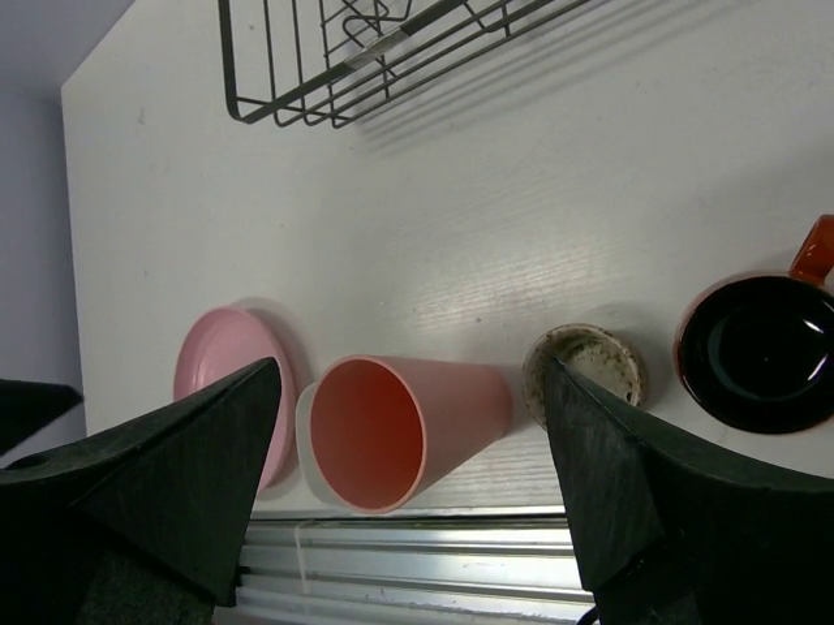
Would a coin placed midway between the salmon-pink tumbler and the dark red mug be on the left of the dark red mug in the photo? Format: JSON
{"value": "yes"}
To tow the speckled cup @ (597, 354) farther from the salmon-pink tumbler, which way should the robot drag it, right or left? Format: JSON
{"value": "right"}
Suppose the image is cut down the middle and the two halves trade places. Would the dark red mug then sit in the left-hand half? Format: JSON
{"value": "yes"}
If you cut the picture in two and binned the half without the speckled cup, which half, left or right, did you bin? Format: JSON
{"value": "left"}
